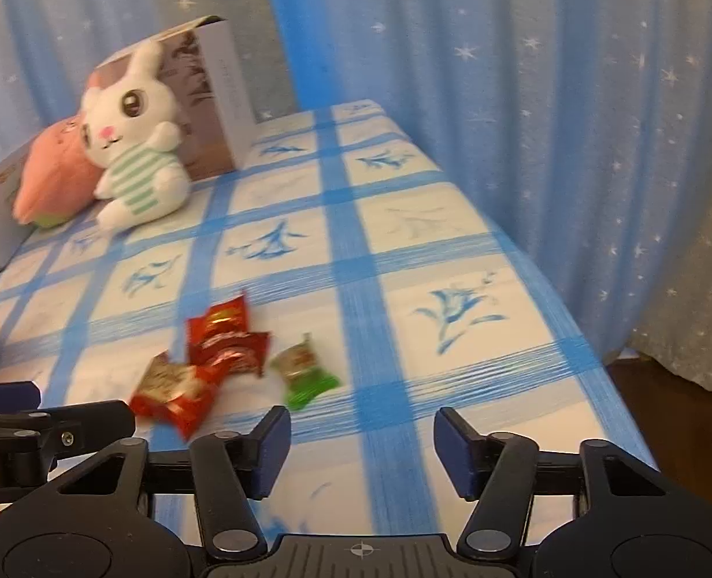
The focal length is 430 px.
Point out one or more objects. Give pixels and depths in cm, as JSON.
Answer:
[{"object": "green-wrapped candy", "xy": [303, 371], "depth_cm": 22.3}]

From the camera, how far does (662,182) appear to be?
0.64m

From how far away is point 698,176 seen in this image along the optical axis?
0.63m

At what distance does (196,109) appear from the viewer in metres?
0.43

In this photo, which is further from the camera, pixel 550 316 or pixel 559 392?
pixel 550 316

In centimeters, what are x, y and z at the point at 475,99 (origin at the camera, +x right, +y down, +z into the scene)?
(18.1, -29.1, 59.8)

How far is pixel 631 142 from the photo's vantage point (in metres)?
0.61

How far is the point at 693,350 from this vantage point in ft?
2.85

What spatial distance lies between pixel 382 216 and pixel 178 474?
286 millimetres

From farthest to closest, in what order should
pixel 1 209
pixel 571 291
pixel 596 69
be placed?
pixel 571 291, pixel 596 69, pixel 1 209

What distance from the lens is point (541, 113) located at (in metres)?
0.56

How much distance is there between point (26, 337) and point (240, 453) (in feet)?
1.19

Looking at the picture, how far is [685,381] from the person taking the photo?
0.94 metres

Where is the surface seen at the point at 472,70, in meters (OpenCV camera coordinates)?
(0.171, -0.327, 0.570)

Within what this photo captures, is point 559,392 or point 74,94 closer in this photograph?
point 559,392

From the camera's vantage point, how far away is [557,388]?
0.20 m

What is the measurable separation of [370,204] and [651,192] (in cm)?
62.9

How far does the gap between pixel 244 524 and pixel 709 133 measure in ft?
2.96
